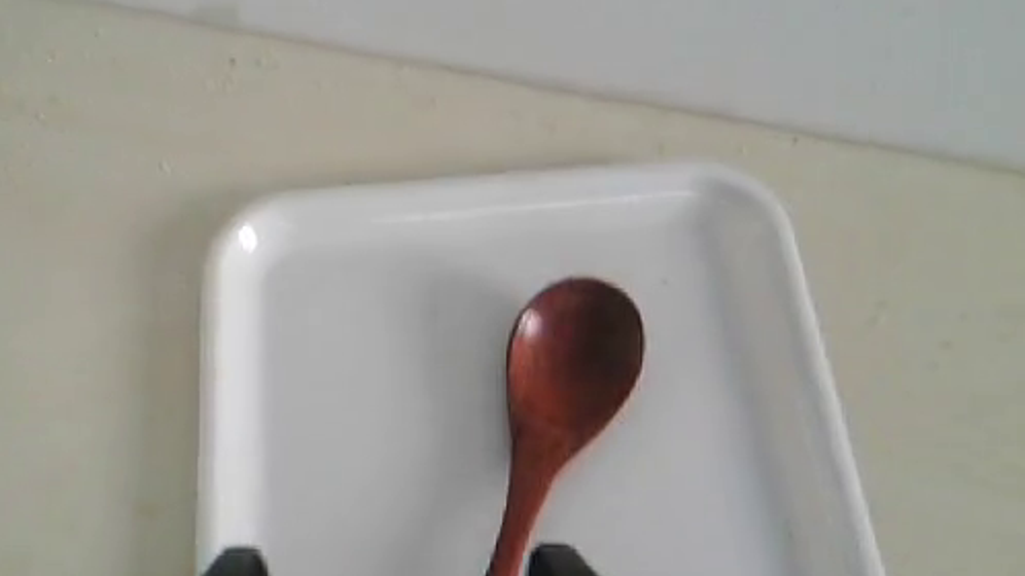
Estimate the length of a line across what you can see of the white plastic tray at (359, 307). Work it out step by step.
Physical size ≈ 19.6 cm
Edge pixels: (203, 548), (861, 493)
Apparent size = √((861 − 203)² + (548 − 493)²) = 660 px
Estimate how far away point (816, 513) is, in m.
0.306
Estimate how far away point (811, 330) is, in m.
0.318
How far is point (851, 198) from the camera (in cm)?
35.3
